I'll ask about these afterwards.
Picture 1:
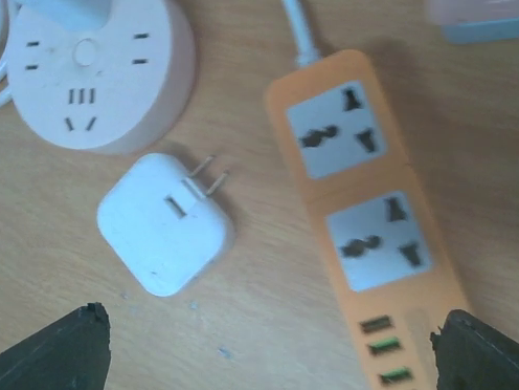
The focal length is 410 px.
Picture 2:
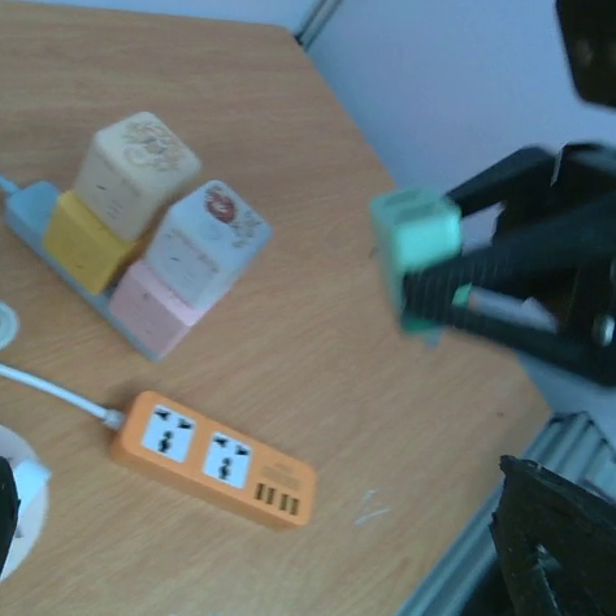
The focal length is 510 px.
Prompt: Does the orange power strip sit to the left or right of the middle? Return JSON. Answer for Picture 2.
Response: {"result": "left"}

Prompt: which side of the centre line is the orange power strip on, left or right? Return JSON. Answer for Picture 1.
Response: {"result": "right"}

